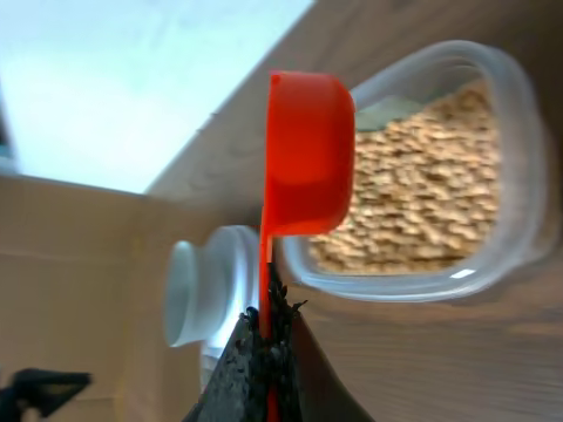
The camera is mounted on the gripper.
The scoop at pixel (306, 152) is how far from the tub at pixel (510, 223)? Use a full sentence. The actual distance between the tub at pixel (510, 223) and the scoop at pixel (306, 152) is close to 9 centimeters.
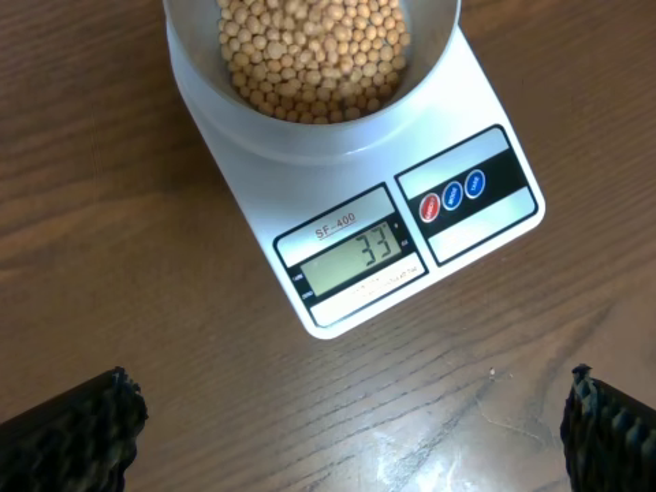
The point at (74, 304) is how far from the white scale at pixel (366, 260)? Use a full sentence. The actual distance between the white scale at pixel (366, 260) and the point at (74, 304) is close to 16 centimeters.
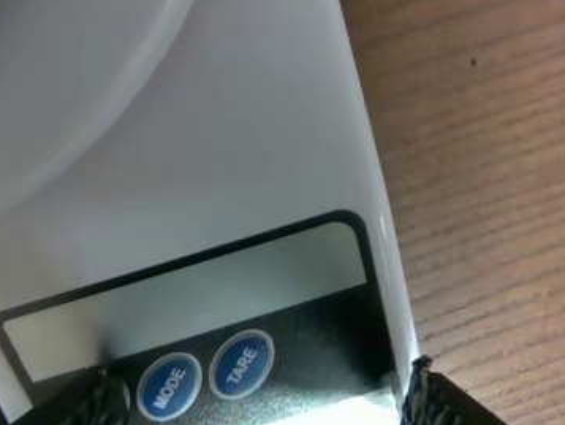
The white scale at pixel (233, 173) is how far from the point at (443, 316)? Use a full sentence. The actual distance between the point at (443, 316) and the white scale at pixel (233, 173) is close to 7 centimeters.
